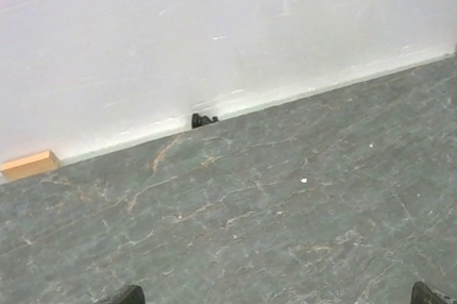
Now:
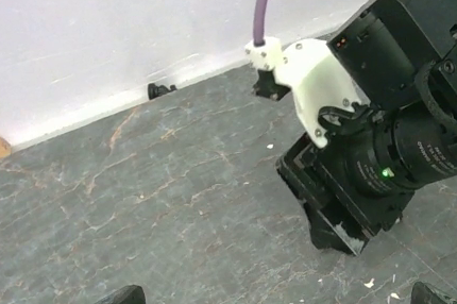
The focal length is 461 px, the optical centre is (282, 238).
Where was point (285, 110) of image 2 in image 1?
[320, 148]
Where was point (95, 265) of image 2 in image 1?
[131, 277]
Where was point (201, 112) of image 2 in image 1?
[240, 143]
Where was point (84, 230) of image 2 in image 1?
[123, 243]
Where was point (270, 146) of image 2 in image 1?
[304, 180]
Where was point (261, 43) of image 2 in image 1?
moved
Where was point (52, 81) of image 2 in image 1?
[106, 104]
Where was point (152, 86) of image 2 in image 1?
[196, 116]
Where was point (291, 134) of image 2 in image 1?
[324, 171]
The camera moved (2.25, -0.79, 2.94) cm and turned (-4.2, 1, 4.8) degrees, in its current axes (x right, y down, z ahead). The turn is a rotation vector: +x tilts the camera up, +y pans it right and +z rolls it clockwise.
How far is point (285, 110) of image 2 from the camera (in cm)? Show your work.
In image 1: (320, 148)
Lens distortion: small
With the camera's turn undone = (320, 148) rotated by (4.2, -1, -4.8) degrees = (303, 110)
Parallax in x = 303 - 285 = 18 px
Pixels from centre = 303 - 282 = 21 px
Depth = (focal length · move right - pixels from centre · move ahead) / parallax = (461 · 2.25 - 21 · 2.94) / 18 = (1037.25 - 61.74) / 18 = 975.51 / 18 = 54.2 cm
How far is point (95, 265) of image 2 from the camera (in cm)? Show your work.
In image 1: (131, 277)
Lens distortion: small
With the camera's turn undone = (131, 277) rotated by (4.2, -1, -4.8) degrees = (125, 256)
Parallax in x = 125 - 95 = 30 px
Pixels from centre = 125 - 282 = -157 px
Depth = (focal length · move right - pixels from centre · move ahead) / parallax = (461 · 2.25 - (-157) · 2.94) / 30 = (1037.25 - (-461.58)) / 30 = 1498.83 / 30 = 50.0 cm
